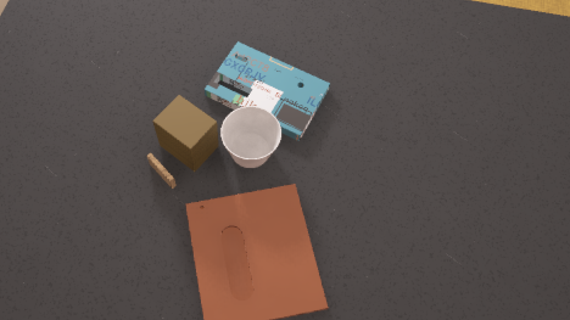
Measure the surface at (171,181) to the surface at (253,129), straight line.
~14.1 cm
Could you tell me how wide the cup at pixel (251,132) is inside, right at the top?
~7.7 cm
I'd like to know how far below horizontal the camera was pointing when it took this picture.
~65 deg
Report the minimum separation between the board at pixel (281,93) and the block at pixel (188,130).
~5.3 cm
